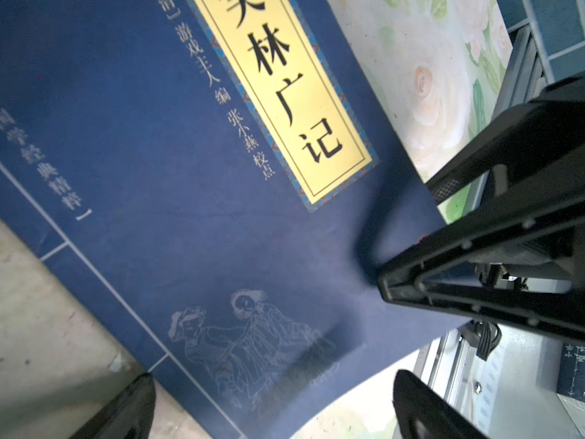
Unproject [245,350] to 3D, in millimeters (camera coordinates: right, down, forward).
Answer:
(-20, 51, 98)

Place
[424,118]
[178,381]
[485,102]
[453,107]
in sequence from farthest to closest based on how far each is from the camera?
1. [485,102]
2. [453,107]
3. [424,118]
4. [178,381]

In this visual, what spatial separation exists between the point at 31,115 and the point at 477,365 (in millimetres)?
345

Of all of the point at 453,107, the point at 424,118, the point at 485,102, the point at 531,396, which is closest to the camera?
the point at 424,118

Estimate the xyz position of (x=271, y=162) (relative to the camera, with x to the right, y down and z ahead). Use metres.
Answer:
(-0.009, -0.020, 0.097)

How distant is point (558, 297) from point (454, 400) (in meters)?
0.20

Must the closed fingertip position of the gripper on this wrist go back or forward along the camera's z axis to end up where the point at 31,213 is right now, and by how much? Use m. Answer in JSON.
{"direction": "back", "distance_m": 0.017}

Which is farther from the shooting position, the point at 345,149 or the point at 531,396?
the point at 531,396

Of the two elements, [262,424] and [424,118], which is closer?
[262,424]

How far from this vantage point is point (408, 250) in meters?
0.10

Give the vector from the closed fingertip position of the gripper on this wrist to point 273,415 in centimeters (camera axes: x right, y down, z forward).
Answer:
(0.0, 2.4, 1.5)

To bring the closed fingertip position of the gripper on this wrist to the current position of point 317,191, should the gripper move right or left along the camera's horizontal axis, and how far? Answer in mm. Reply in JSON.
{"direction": "right", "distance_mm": 18}

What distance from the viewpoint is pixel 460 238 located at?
93 millimetres

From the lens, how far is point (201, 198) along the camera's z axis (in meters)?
0.09

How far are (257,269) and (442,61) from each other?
0.838 feet

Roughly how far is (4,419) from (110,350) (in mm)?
32

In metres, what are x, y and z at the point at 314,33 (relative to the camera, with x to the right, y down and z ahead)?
(0.008, -0.066, 0.101)

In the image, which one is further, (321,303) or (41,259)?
(321,303)

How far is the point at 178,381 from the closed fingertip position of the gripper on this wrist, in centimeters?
3.7

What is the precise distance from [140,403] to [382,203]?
0.11 meters

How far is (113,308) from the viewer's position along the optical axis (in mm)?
82

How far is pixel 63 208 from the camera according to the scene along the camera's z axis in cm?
7.5

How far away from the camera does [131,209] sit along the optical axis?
0.268ft

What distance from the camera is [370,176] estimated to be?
10.9cm

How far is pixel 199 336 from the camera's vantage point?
0.301 ft

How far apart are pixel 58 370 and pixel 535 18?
0.59 metres

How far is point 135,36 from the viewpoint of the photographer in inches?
3.20
